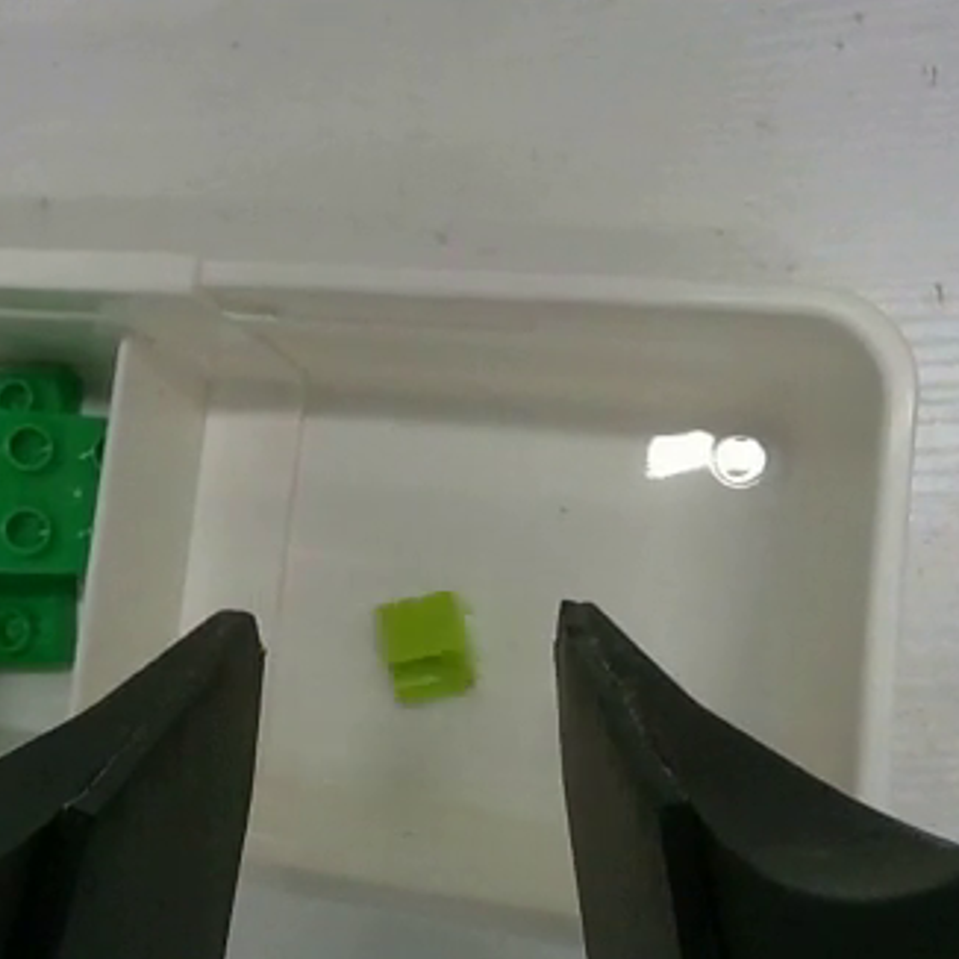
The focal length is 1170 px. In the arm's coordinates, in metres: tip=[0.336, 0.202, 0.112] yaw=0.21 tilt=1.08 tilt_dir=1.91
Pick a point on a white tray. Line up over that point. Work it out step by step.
White tray: at (333, 442)
Going straight down, the gripper lands at: (522, 656)
Gap right in the picture ≈ -0.037 m
Gap up in the picture ≈ 0.045 m
Picture right, in the arm's axes = (cos(yaw), sin(yaw)) = (cos(0.21), sin(0.21)) = (0.978, 0.208)
Picture up, in the arm's axes = (-sin(yaw), cos(yaw)) = (-0.208, 0.978)
Move = gap right · picture right + gap up · picture up = -0.037 · (0.978, 0.208) + 0.045 · (-0.208, 0.978) = (-0.046, 0.036) m
Goal = tip + move = (0.336, 0.202) + (-0.046, 0.036) = (0.290, 0.238) m
Length of the move = √((-0.046)² + 0.036²) = 0.058 m
Lined up already (within 0.02 m)? 0.058 ≥ 0.02, so no
